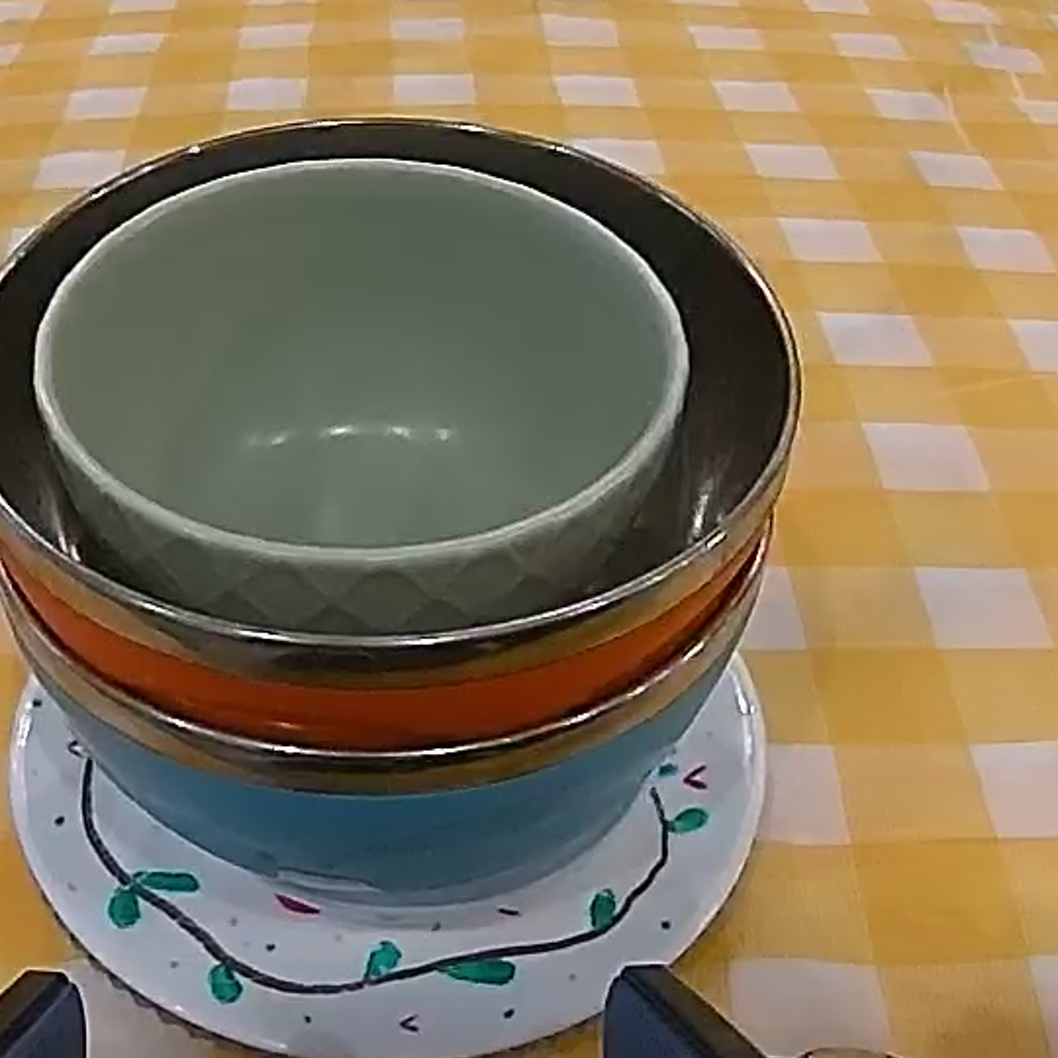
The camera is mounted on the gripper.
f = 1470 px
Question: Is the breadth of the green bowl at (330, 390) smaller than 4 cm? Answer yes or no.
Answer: no

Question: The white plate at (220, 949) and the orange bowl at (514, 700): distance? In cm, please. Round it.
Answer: 9 cm

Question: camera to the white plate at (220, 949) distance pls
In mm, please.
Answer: 255 mm

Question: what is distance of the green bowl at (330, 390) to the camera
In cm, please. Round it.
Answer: 24 cm

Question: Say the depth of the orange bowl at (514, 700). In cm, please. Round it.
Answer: 19 cm

